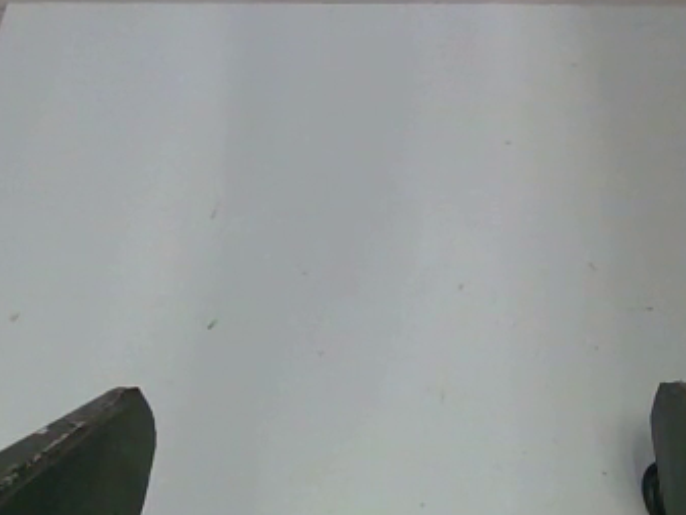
Give the depth of point x=509, y=261 relative to the camera. Tell me briefly. -> The distance from the camera to point x=509, y=261 is 19.4 in.
quick q: point x=623, y=196 under 31 in from the cam? Write 1 for yes and 0 for no. -> 1
How far off is point x=619, y=172 from whoever took this picture? Tell me briefly. -> The distance from the camera to point x=619, y=172 is 20.5 in.
I'd like the distance from the camera to point x=371, y=196. Tell me briefly. -> By my estimate, point x=371, y=196 is 20.6 in from the camera.
Which of these two is further from the camera: point x=379, y=204, point x=86, y=477? Use a full sentence. -> Between point x=86, y=477 and point x=379, y=204, the one that lies farther from the camera is point x=379, y=204.
Report the depth value at point x=159, y=383. Tell me briefly. -> The z-distance from the camera to point x=159, y=383 is 18.4 in.
